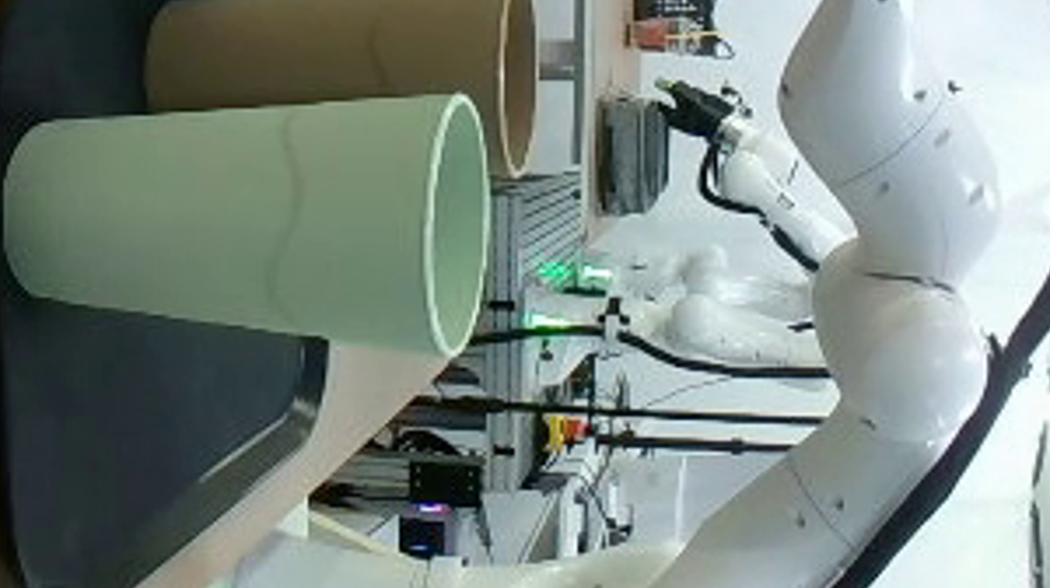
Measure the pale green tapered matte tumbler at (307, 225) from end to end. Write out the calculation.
True span ≈ 16.3 cm
Edges: (5, 225), (484, 225)
Span in the image = 484 - 5 = 479 px
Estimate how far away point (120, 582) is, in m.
0.51
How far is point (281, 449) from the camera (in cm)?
72.3
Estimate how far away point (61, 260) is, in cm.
40.8
